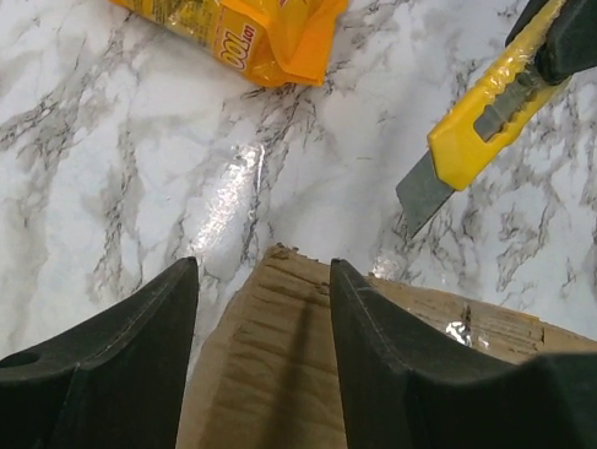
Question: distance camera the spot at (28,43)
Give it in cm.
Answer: About 34.0 cm from the camera.

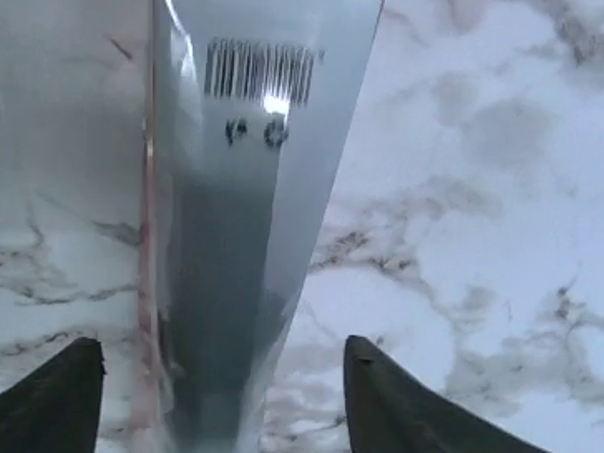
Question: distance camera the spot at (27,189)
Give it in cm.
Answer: About 17.1 cm from the camera.

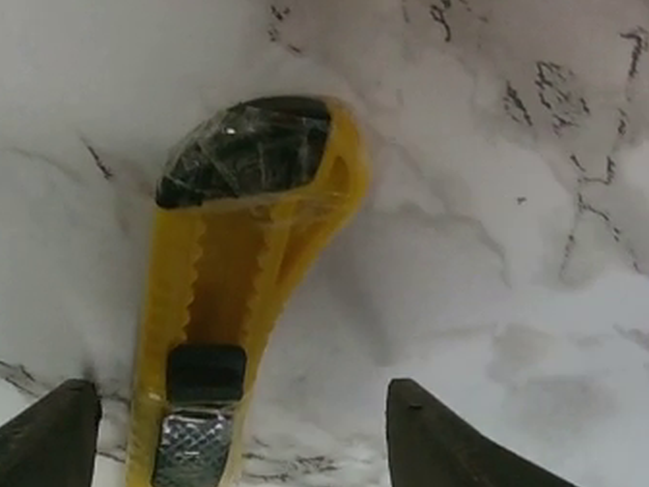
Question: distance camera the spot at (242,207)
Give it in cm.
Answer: About 12.0 cm from the camera.

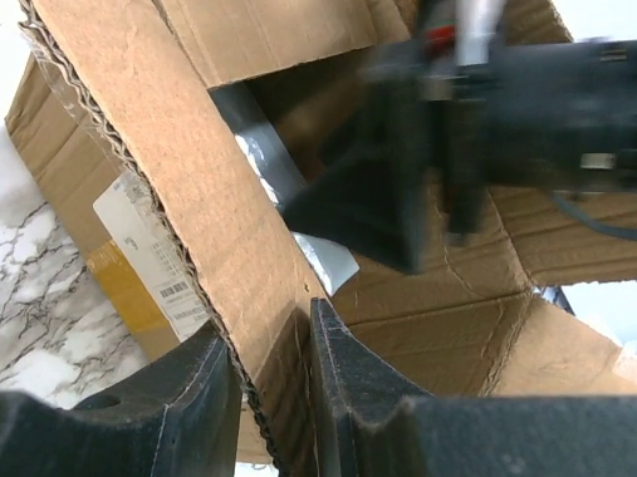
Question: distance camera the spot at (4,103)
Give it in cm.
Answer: About 28.9 cm from the camera.

